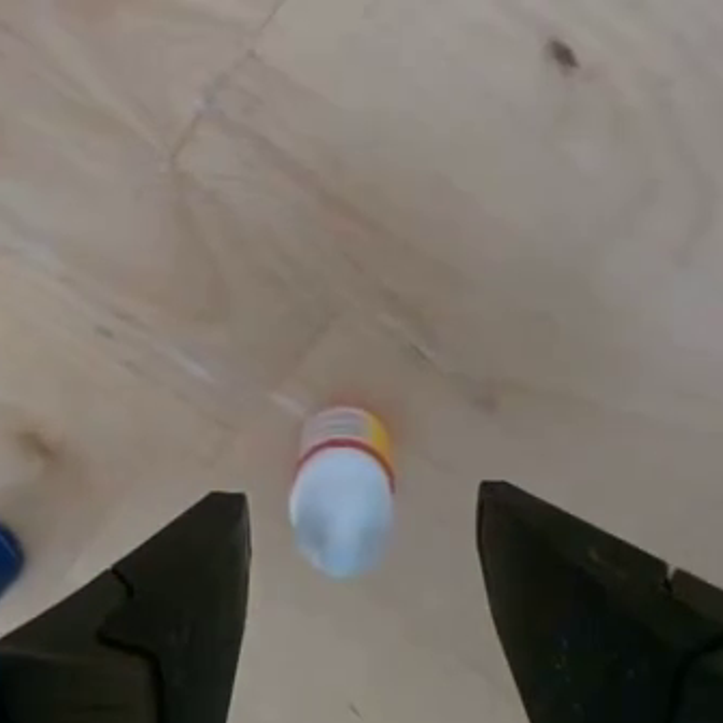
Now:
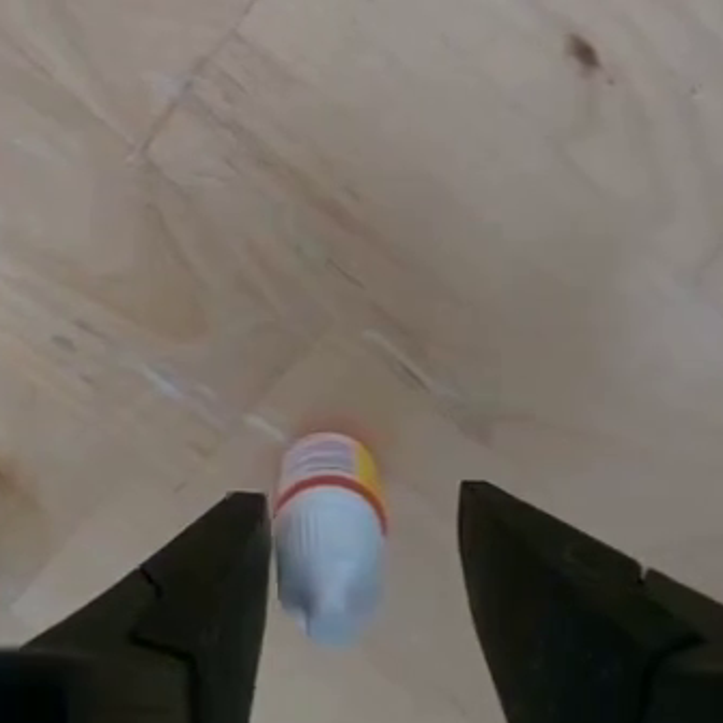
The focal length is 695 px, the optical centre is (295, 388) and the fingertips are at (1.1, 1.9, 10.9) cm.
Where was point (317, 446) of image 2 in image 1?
[332, 416]
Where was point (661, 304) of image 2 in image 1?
[650, 285]
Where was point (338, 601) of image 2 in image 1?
[351, 545]
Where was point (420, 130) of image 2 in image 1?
[420, 131]
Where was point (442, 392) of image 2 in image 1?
[448, 368]
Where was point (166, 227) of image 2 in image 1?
[195, 227]
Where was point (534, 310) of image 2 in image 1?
[531, 292]
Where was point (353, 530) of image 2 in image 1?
[364, 486]
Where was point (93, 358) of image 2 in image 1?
[131, 345]
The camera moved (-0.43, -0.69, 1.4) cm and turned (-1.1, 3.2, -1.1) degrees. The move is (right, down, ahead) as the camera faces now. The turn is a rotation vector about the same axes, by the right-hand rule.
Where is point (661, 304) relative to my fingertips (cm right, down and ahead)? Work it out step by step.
In image 1: (650, 285)
Lens distortion: small
Corrected for the turn = (650, 285) rotated by (1.1, -3.2, 1.1) degrees = (605, 281)
Parallax in x = 605 - 661 = -56 px
Pixels from centre = 605 - 295 = 310 px
Depth = (focal length * move right - pixels from centre * move ahead) / parallax = (695 * (-0.43) - 310 * 1.4) / (-56) = (-298.85 - 434) / (-56) = -732.85 / (-56) = 13.1 cm
Right of the camera = (x - centre x) * depth / focal length = (661 - 295) * 13.1 / 695 = 6.9 cm
Down from the camera = (y - centre y) * depth / focal length = (304 - 388) * 13.1 / 695 = -1.6 cm
From the fingertips = (right, down, depth) - fingertips = (6.9, -1.6, 13.1) - (1.1, 1.9, 10.9) = (5.8, -3.5, 2.2) cm
Between the fingers? no
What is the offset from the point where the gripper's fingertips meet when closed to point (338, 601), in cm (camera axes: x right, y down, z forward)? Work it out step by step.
In image 1: (351, 545)
Lens distortion: small
Corrected for the turn = (351, 545) rotated by (1.1, -3.2, 1.1) degrees = (309, 531)
Parallax in y = 531 - 601 = -70 px
Pixels from centre = 531 - 388 = 143 px
Depth = (focal length * move down - pixels from centre * move ahead) / parallax = (695 * (-0.69) - 143 * 1.4) / (-70) = (-479.55 - 200.2) / (-70) = -679.75 / (-70) = 9.7 cm
Right of the camera = (x - centre x) * depth / focal length = (338 - 295) * 9.7 / 695 = 0.6 cm
Down from the camera = (y - centre y) * depth / focal length = (601 - 388) * 9.7 / 695 = 3.0 cm
From the fingertips = (right, down, depth) - fingertips = (0.6, 3.0, 9.7) - (1.1, 1.9, 10.9) = (-0.5, 1.1, -1.2) cm
Between the fingers? yes
